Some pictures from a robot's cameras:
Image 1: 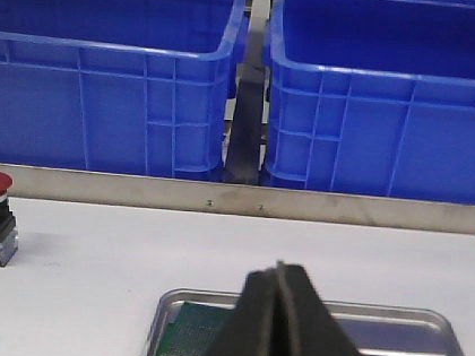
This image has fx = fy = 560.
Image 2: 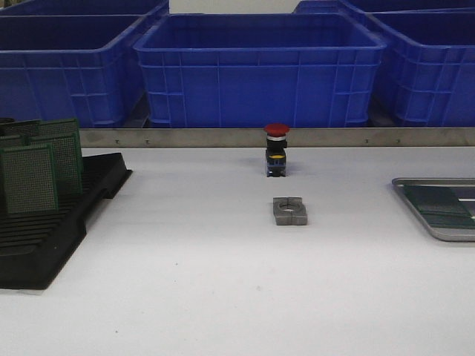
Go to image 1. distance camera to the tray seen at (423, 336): 45.1 cm
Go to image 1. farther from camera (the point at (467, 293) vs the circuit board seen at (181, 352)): the point at (467, 293)
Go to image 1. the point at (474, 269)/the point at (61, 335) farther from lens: the point at (474, 269)
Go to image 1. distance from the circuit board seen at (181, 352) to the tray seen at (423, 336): 19.4 cm
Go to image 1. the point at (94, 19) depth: 83.6 cm
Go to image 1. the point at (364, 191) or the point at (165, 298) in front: the point at (165, 298)
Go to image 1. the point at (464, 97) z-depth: 53.9 cm
